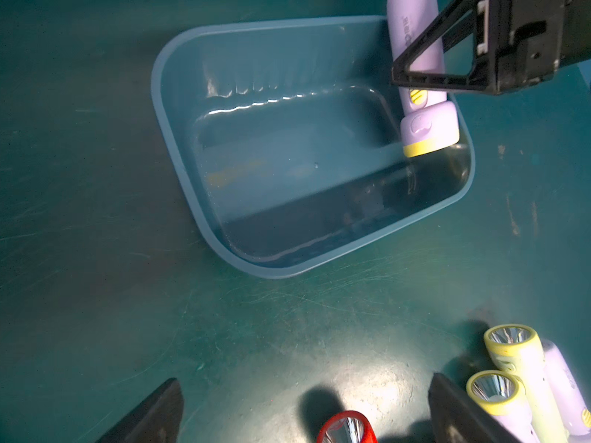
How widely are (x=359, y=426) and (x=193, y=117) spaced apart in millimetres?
269

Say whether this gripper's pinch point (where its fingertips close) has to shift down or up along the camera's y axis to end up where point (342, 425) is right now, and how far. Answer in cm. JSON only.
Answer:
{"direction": "down", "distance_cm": 9.6}

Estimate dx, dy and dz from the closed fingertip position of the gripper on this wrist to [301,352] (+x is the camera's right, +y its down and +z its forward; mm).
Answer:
(2, 50, 115)

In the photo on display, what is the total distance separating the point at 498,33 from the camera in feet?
0.459

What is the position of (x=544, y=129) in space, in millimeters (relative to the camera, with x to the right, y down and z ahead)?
(380, -131, 371)

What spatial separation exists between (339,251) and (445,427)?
0.101 metres

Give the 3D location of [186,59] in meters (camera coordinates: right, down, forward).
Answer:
(-0.073, -0.103, 0.178)

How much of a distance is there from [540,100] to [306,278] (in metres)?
0.464

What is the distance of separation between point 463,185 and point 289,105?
0.178m

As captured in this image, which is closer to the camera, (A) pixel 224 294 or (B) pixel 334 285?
(A) pixel 224 294

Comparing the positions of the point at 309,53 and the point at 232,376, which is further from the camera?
the point at 309,53

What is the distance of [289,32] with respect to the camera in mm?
196

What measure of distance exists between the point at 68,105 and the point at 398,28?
26.0cm

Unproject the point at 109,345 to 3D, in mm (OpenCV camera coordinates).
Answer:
(-130, 82, 174)

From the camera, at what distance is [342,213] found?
244 mm

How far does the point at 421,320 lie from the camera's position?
24.6cm

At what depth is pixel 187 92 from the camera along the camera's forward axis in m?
0.200

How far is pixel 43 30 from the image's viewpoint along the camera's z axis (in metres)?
0.208

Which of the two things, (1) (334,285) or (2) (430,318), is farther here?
(2) (430,318)

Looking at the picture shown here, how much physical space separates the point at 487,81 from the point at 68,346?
314mm

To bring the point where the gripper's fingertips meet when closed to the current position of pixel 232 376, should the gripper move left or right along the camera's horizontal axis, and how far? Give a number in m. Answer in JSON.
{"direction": "left", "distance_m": 0.052}

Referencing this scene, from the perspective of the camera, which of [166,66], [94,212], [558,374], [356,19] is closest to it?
[166,66]

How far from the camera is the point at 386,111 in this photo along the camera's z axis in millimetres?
286

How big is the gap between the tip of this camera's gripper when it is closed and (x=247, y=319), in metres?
0.119

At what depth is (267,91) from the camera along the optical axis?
24.0 centimetres

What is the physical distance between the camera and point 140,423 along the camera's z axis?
0.065 meters

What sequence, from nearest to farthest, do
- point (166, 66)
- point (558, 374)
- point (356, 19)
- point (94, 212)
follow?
point (166, 66) < point (94, 212) < point (356, 19) < point (558, 374)
